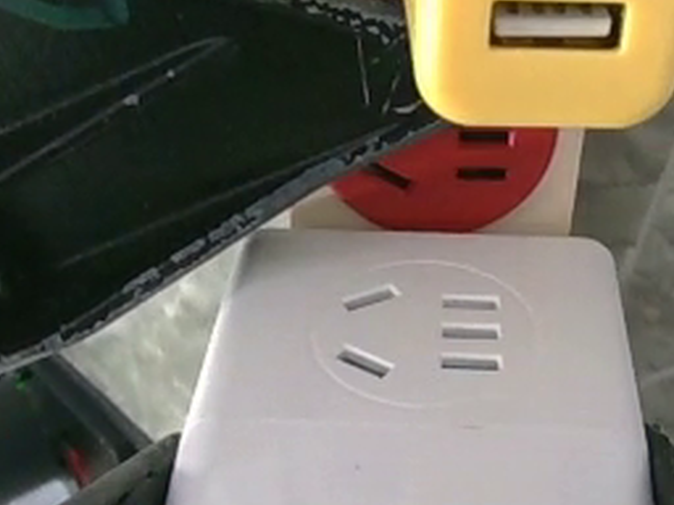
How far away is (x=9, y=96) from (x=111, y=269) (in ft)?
0.091

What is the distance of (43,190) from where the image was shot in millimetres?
148

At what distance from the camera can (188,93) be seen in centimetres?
14.1

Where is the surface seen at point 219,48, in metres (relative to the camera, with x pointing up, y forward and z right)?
(0.026, 0.137, -0.015)

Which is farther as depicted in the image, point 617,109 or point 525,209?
point 525,209

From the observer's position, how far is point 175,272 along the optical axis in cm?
15.1

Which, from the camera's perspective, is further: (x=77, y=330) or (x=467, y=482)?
(x=77, y=330)

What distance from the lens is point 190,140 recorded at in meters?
0.145

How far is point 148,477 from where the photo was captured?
0.125m

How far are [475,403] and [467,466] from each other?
0.011 metres

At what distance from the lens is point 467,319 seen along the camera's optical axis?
0.470 ft

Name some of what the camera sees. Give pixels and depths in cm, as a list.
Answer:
- white cube plug (412, 364): 13.6 cm

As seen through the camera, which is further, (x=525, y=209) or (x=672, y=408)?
(x=672, y=408)

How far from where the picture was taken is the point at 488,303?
0.480 ft

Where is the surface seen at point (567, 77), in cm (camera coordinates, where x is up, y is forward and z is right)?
(1.9, 11.1, 2.5)

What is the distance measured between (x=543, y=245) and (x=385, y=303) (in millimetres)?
27

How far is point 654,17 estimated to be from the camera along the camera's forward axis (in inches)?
4.24

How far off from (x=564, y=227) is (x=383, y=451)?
2.16 inches
